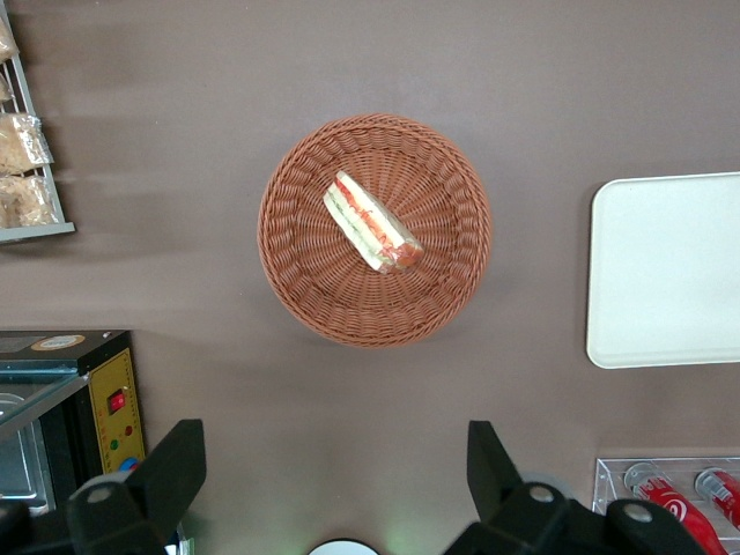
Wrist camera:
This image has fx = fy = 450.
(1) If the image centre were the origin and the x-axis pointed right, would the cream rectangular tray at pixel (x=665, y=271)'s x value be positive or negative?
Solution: positive
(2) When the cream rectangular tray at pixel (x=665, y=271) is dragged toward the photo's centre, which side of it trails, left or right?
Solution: right
